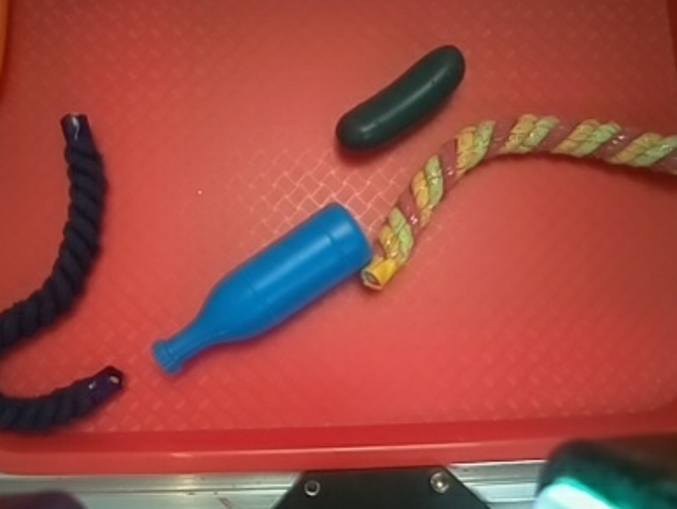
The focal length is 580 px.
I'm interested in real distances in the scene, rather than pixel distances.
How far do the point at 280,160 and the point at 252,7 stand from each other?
83 mm

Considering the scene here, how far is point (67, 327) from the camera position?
0.912 feet

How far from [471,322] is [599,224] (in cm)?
8.3

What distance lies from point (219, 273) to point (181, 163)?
0.194ft

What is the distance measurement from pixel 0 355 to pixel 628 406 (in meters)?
0.314

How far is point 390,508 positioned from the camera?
246mm

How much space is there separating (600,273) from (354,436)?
0.148m

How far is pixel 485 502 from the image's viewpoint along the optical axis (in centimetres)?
25.3

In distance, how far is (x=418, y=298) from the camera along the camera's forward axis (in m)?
0.285

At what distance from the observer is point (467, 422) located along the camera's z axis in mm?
275

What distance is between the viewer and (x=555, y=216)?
294mm

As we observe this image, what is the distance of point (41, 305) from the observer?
0.266 meters

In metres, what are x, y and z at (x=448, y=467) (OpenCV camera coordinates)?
(0.053, 0.101, 0.266)

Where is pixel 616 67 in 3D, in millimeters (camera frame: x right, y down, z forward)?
(145, -99, 308)

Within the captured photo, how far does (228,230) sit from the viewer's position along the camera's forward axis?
288 millimetres

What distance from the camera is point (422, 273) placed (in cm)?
28.7

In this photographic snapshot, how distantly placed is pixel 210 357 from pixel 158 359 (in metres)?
0.025

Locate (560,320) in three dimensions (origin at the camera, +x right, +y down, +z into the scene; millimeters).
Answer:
(111, 32, 285)
